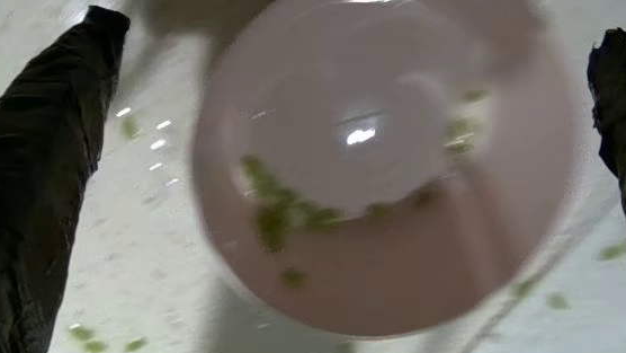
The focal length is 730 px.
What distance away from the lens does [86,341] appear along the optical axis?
28.5 centimetres

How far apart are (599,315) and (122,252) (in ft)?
0.606

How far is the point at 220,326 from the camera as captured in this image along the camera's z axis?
0.943 ft

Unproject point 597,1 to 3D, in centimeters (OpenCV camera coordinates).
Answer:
(9.8, -6.0, 25.2)

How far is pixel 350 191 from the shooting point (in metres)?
0.265

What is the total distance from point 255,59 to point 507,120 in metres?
0.090

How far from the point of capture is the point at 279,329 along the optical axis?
0.952 ft

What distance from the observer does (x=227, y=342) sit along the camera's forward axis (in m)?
0.290

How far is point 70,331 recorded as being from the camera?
0.284 m

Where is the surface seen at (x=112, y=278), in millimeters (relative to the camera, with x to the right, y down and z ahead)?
(-75, 38, 276)

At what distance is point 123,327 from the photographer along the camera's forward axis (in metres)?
0.283

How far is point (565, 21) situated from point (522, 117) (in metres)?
0.037

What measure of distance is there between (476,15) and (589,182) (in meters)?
0.080

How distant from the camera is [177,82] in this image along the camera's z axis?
249 millimetres

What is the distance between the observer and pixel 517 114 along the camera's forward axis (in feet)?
0.839

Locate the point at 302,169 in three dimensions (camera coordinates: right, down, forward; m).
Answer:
(-0.004, -0.003, 0.259)

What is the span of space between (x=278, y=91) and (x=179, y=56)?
3.6 centimetres
